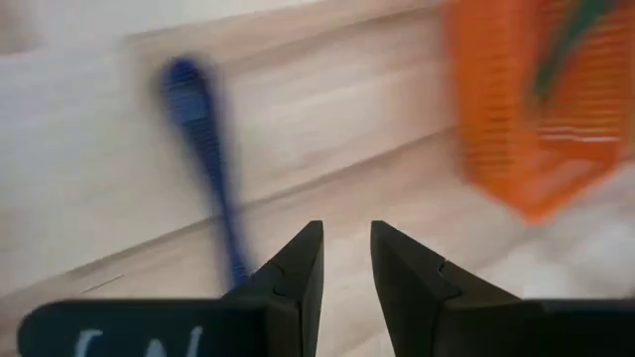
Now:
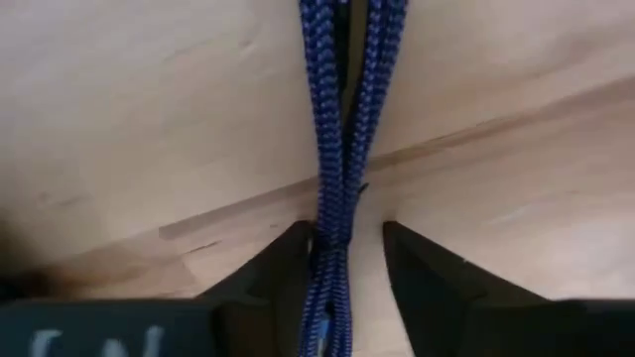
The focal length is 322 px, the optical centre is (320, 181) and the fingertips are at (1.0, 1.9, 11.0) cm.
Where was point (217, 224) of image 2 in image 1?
[121, 262]
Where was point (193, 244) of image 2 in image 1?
[96, 281]
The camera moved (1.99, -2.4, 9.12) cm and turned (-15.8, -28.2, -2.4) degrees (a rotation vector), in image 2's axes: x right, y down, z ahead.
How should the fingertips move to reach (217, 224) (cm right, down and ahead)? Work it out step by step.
In image 1: (121, 262)
Lens distortion: small
Without the rotation = (121, 262) rotated by (15.8, 28.2, 2.4) degrees = (302, 161)
Parallax in x = 302 − 217 = 85 px
Pixels from centre = 302 − 320 = -18 px
Depth = (focal length × move right − pixels from centre × move ahead) ÷ parallax = (322 × 1.99 − (-18) × 9.12) ÷ 85 = (640.78 − (-164.16)) ÷ 85 = 804.94 ÷ 85 = 9.5 cm
Right of the camera = (x − centre x) × depth ÷ focal length = (217 − 320) × 9.5 ÷ 322 = -3.0 cm
Down from the camera = (y − centre y) × depth ÷ focal length = (224 − 181) × 9.5 ÷ 322 = 1.3 cm
Offset = (right, down, depth) − fingertips = (-3.0, 1.3, 9.5) − (1.0, 1.9, 11.0) = (-4.0, -0.6, -1.5) cm
Between the fingers? maybe
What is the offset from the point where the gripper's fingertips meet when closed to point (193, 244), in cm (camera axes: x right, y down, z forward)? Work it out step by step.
In image 1: (96, 281)
Lens distortion: small
Without the rotation = (96, 281) rotated by (15.8, 28.2, 2.4) degrees = (286, 174)
Parallax in x = 286 − 193 = 93 px
Pixels from centre = 286 − 320 = -34 px
Depth = (focal length × move right − pixels from centre × move ahead) ÷ parallax = (322 × 1.99 − (-34) × 9.12) ÷ 93 = (640.78 − (-310.08)) ÷ 93 = 950.86 ÷ 93 = 10.2 cm
Right of the camera = (x − centre x) × depth ÷ focal length = (193 − 320) × 10.2 ÷ 322 = -4.0 cm
Down from the camera = (y − centre y) × depth ÷ focal length = (244 − 181) × 10.2 ÷ 322 = 2.0 cm
Offset = (right, down, depth) − fingertips = (-4.0, 2.0, 10.2) − (1.0, 1.9, 11.0) = (-5.0, 0.1, -0.8) cm
Between the fingers? no
